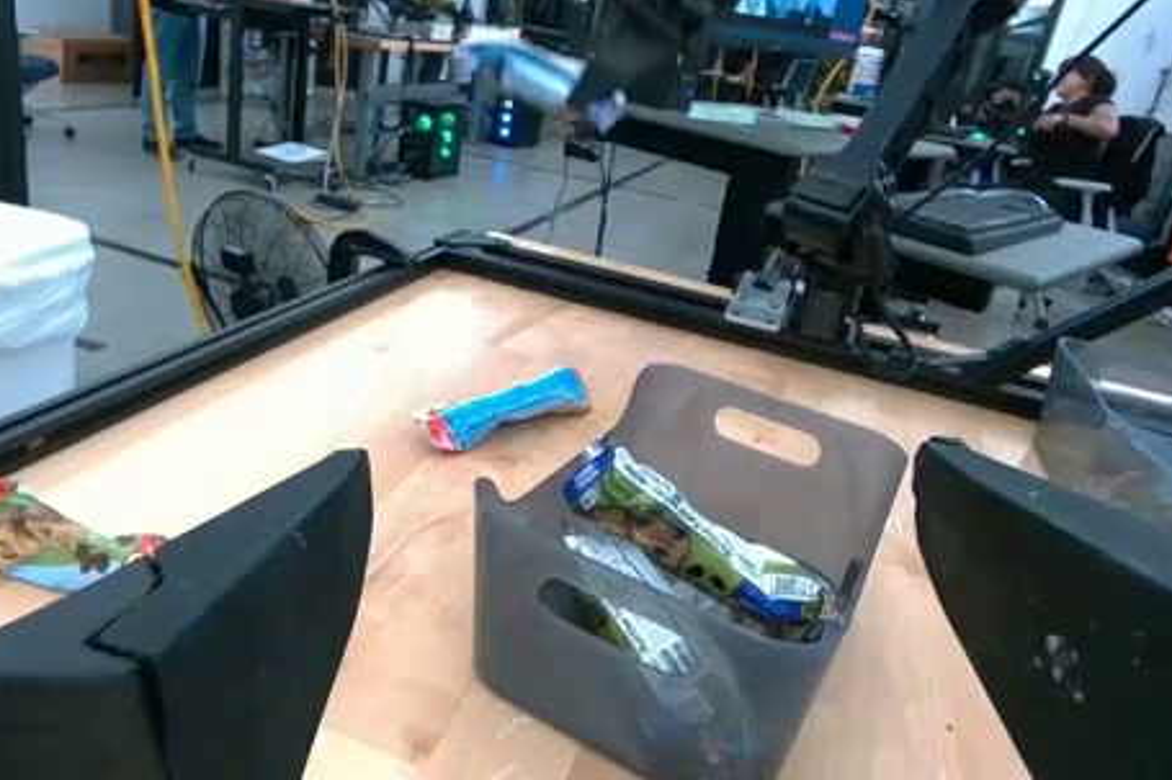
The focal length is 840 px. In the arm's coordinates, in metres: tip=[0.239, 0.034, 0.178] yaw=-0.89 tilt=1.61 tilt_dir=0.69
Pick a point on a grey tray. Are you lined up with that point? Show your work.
Grey tray: at (704, 724)
Spot straight below the gripper: below the image
Offset right in the image ≈ 0.065 m
Offset up in the image ≈ 0.128 m
Image right, in the arm's axes = (cos(yaw), sin(yaw)) = (cos(-0.89), sin(-0.89)) = (0.629, -0.777)
Image up, in the arm's axes = (-sin(yaw), cos(yaw)) = (0.777, 0.629)
Move = offset right · image right + offset up · image up = 0.065 · (0.629, -0.777) + 0.128 · (0.777, 0.629) = (0.140, 0.030) m
New position = tip + move = (0.239, 0.034) + (0.140, 0.030) = (0.379, 0.064) m
Distance to move = √(0.140² + 0.030²) = 0.143 m
Lined up (within 0.02 m)? 0.143 ≥ 0.02, so no
